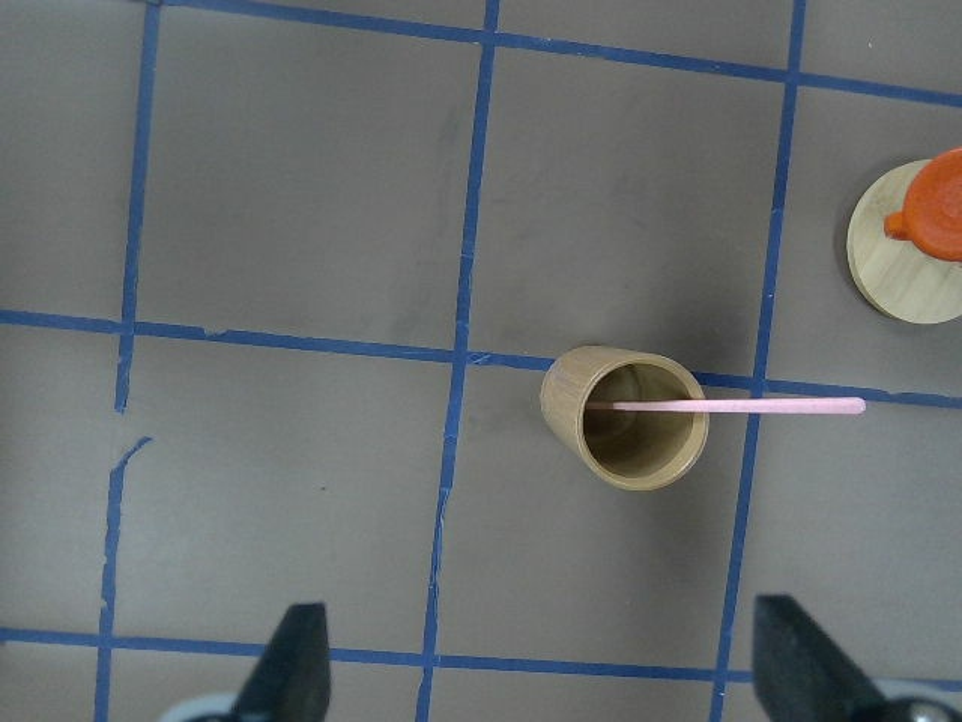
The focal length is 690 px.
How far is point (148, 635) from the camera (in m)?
0.53
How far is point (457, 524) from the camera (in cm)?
54.1
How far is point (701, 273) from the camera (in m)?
0.54
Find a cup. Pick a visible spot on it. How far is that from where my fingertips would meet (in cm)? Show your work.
Where the fingertips would meet: at (536, 617), depth ≈ 16.0 cm
Cup: at (639, 450), depth ≈ 47.6 cm
Ahead = object depth − fingertip depth = 47.6 − 16.0 = 31.6 cm
Right of the fingertips ≈ 9.2 cm
Down from the fingertips ≈ 0.4 cm
Total distance = √(ahead² + right² + down²) = √(31.6² + 9.2² + 0.4²) = 32.9 cm
